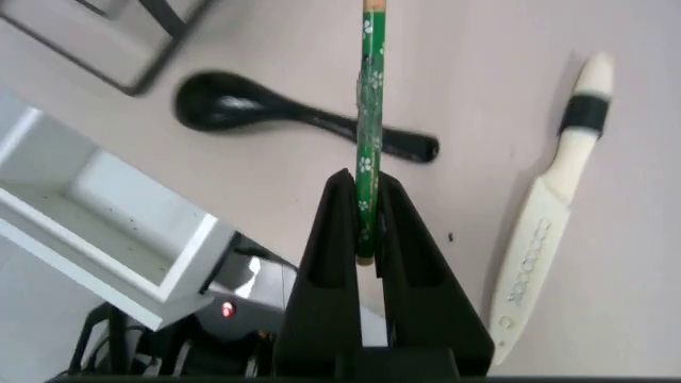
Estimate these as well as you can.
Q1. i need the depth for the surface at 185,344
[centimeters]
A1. 75.0 centimeters

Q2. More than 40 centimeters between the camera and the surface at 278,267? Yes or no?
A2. yes

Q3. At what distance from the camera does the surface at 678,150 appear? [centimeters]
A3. 24.6 centimeters

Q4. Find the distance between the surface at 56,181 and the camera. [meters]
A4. 0.596 meters

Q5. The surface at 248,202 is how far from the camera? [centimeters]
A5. 22.0 centimeters

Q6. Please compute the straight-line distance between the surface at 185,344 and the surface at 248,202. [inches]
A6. 26.7 inches

